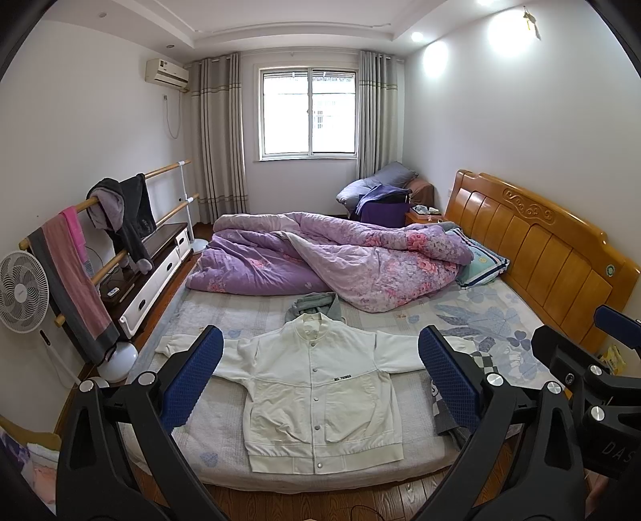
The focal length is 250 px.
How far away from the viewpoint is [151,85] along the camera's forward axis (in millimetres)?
1568

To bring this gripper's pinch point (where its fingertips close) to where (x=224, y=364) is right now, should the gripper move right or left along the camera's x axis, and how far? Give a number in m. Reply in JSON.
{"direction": "left", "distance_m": 0.328}

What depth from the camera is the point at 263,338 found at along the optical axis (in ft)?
2.899

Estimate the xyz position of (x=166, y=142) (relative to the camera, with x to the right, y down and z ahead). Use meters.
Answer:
(-1.702, -1.326, 2.158)

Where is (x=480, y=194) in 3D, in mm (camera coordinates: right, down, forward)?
(1183, -492, 1498)

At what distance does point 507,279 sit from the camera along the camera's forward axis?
119.5cm

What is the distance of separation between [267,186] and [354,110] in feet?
4.974

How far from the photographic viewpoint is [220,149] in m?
2.739

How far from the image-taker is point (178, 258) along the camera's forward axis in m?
2.076

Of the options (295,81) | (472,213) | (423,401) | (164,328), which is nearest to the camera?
(423,401)

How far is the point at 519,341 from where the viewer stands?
795mm

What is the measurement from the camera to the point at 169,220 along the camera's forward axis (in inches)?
89.60

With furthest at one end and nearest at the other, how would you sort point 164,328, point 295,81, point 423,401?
point 295,81
point 164,328
point 423,401

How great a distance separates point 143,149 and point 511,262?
3087 millimetres

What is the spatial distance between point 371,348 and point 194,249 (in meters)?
2.176

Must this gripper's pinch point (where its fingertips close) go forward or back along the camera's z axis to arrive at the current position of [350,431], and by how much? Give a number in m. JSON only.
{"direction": "forward", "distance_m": 0.434}

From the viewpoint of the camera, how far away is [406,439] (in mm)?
537

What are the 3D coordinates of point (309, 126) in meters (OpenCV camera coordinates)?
(-0.127, -1.711, 2.828)

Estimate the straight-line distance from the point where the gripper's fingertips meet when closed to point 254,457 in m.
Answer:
0.624

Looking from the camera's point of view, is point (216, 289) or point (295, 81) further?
point (295, 81)

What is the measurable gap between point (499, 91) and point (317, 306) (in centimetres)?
187.3

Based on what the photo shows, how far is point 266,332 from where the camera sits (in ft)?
3.096

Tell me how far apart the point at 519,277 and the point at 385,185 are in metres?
1.688

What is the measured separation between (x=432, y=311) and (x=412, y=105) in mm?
2657

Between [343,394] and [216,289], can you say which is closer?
[343,394]

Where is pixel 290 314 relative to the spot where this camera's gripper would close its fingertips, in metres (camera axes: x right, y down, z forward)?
(-0.122, 0.192, 0.915)

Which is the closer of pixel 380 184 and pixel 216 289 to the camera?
pixel 216 289
